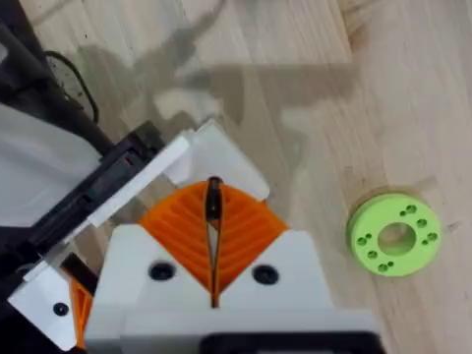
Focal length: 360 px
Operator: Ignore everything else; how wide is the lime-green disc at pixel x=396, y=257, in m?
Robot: Best guess: 0.088 m.
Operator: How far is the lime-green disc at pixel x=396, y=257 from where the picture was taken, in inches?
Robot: The camera is 14.2 in from the lime-green disc at pixel x=396, y=257.
